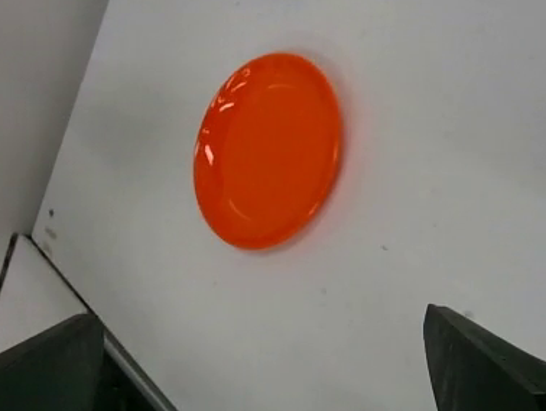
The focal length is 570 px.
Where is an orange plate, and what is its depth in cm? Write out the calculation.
Location: (269, 139)
Edges: (237, 246), (300, 57)
Size in the image = sqrt((300 - 237)**2 + (246 - 57)**2) = 199 px
Real size ~ 15.1 cm
Depth = focal length * real size / size in the image = 570 * 15.1 / 199 = 43.3 cm
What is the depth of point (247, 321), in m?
0.45
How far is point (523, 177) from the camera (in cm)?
31.9
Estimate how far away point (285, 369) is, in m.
0.42
